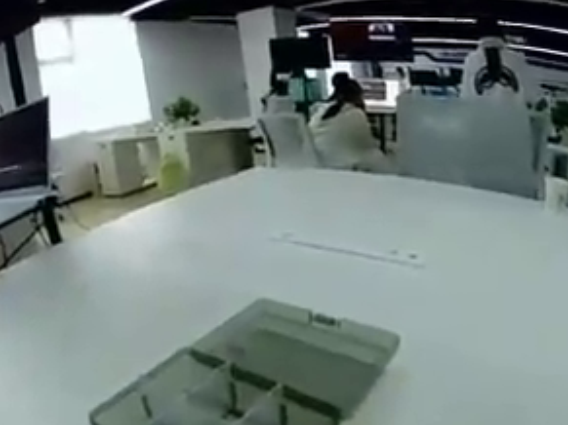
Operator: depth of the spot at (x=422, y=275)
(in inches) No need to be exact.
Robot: That's 23in.
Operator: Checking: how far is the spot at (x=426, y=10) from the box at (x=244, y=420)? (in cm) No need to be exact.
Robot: Straight line: 647cm.
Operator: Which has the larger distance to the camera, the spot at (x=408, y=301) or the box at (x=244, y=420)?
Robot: It's the spot at (x=408, y=301).
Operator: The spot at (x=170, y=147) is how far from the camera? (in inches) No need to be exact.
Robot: It's about 175in away.
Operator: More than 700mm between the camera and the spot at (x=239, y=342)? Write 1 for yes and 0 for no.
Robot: 0
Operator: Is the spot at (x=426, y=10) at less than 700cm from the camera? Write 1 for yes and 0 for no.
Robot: 1
